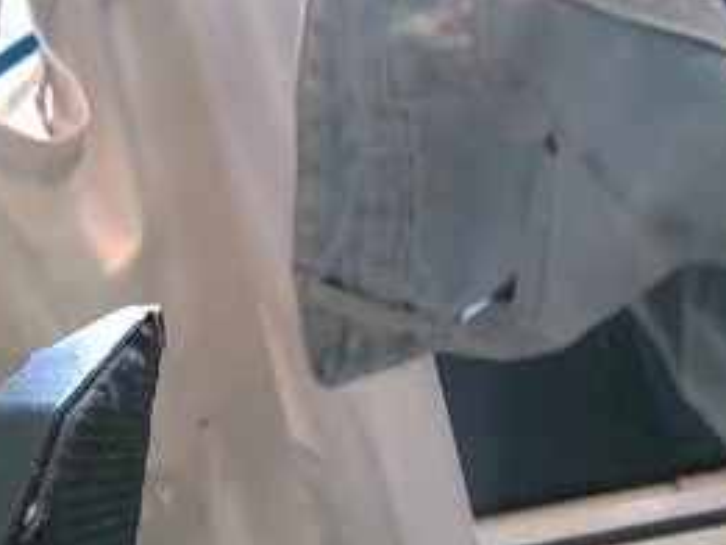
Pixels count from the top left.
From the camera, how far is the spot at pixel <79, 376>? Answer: 9.4 cm
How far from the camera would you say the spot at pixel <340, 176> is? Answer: 35.5 cm
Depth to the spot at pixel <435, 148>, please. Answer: 34.3 cm
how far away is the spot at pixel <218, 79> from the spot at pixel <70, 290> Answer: 9.1 cm
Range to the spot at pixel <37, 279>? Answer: 39.1 cm
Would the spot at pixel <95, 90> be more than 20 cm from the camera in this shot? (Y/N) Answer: Y
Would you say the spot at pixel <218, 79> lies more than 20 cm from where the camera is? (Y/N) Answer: Y
